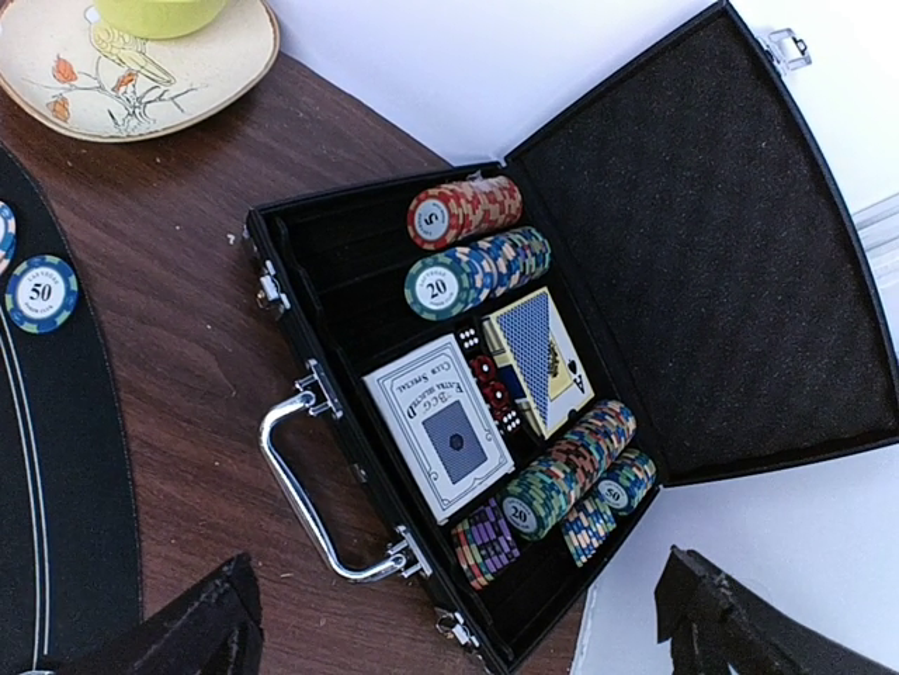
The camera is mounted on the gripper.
Input: In the eye-in-hand camera, how far vertically is the case at (x=710, y=281) from the gripper's approach line? A rough figure will do. Answer in a sentence.
Output: In the gripper's frame, the case at (x=710, y=281) sits relative to its pointing line, up or down, at 3 mm up.
Input: Is the plate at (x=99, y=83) positioned less than 540 mm from the arm's fingertips? Reply YES or NO.
Output: YES
Input: What's the left-right, up-down, front-back correction to get the jaws on the green bowl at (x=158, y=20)? A rough figure will do. Answer in a sentence.
Output: In the tool frame, the green bowl is offset from the fingertips by 184 mm to the left, 178 mm up and 202 mm forward.
Input: Would you say the case at (x=710, y=281) is left or right of the gripper? Answer in a sentence.
Output: Compared with the jaws, the case at (x=710, y=281) is off to the right.
Input: how far ahead along the gripper direction is the case at (x=710, y=281)
A rough figure will do. Answer in a sentence.
Output: Ignoring sideways offset, the case at (x=710, y=281) is ahead of the fingertips along the approach axis by 216 mm.
